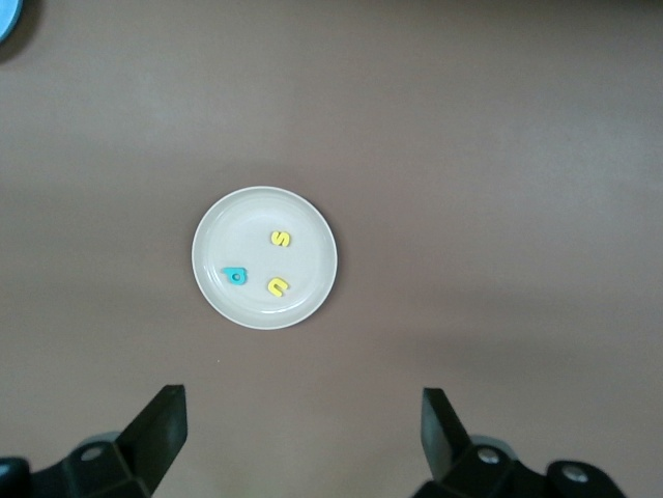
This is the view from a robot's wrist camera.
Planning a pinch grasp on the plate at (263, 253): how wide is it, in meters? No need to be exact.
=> About 0.20 m across.
